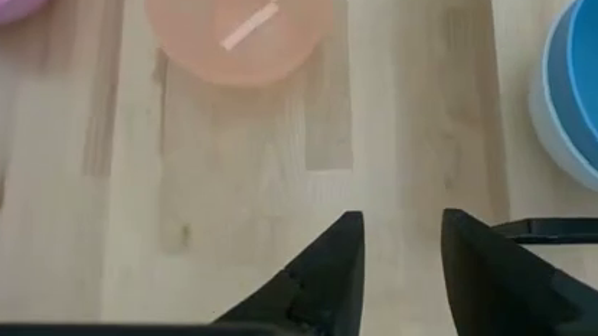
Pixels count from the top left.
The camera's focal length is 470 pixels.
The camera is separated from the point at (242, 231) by 45.9 centimetres.
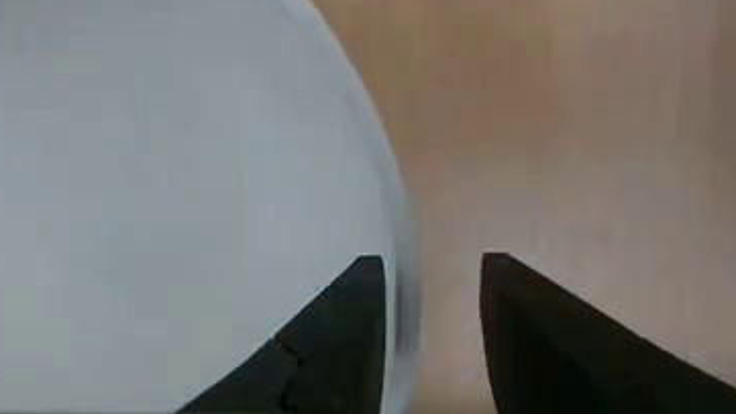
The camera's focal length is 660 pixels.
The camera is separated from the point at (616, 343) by 7.4 centimetres.
